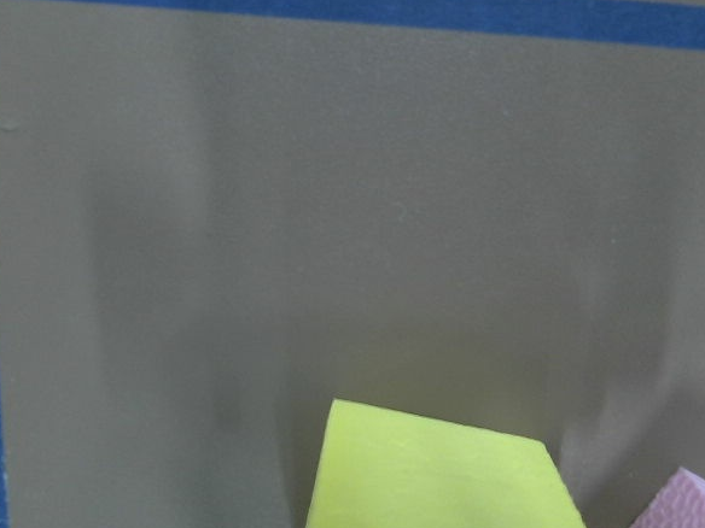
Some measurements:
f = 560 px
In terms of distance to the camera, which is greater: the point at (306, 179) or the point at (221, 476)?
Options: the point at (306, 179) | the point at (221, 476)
the point at (221, 476)
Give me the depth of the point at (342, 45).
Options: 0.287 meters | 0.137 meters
0.137 meters
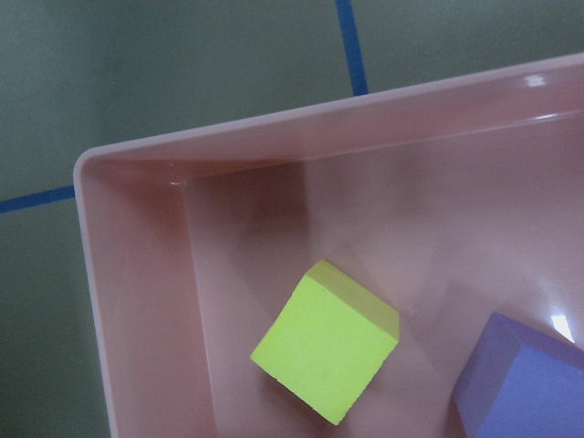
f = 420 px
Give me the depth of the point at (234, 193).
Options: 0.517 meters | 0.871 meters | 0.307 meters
0.307 meters
